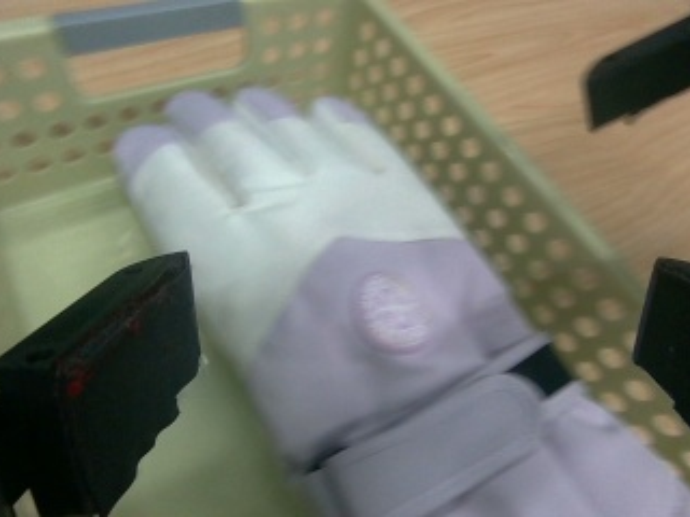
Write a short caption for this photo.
White and lavender glove in a basket

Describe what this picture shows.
A white and light purple glove lies in a pale green plastic basket on a wood-grain surface, with dark gripper parts at the edges of the view.

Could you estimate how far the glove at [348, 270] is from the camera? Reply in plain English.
Its depth is about 16.1 centimetres.

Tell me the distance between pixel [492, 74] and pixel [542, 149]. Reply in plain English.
That's roughly 8.1 centimetres.

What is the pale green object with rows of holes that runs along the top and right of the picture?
A plastic basket

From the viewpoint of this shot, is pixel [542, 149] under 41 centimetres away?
Yes

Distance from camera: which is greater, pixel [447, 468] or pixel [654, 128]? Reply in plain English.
My answer is pixel [654, 128].

